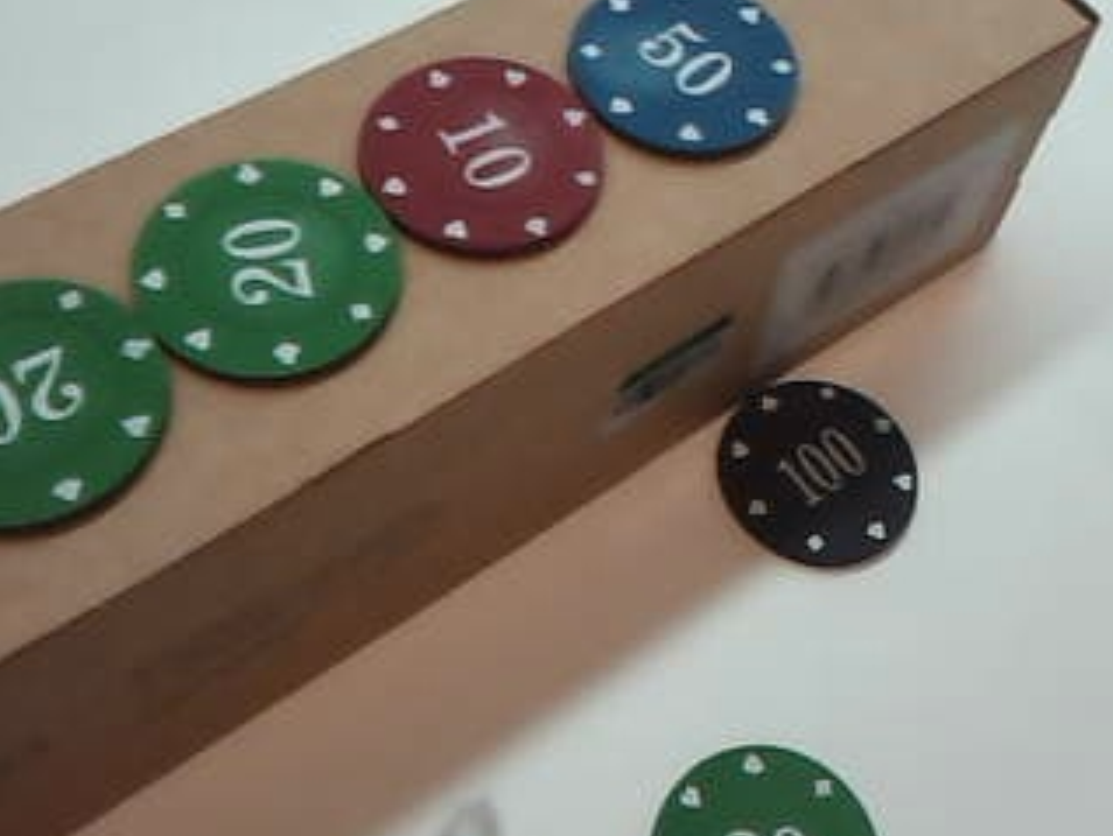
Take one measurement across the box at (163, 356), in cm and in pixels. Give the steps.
Physical size ~ 8.9 cm
Opposite edges: (56, 188), (350, 648)
Apparent size = sqrt((350 - 56)**2 + (648 - 188)**2) = 546 px
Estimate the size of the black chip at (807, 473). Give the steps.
Physical size ~ 3.8 cm
Opposite edges: (719, 473), (915, 473)
Apparent size = 915 - 719 = 196 px
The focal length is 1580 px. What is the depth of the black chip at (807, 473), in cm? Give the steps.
Depth = focal length * physical size / apparent size = 1580 * 3.8 / 196 = 30.6 cm
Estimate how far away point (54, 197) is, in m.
0.238
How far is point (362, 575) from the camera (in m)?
0.252
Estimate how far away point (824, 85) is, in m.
0.269
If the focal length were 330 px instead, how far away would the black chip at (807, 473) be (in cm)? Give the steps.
Depth = focal length * physical size / apparent size = 330 * 3.8 / 196 = 6.4 cm
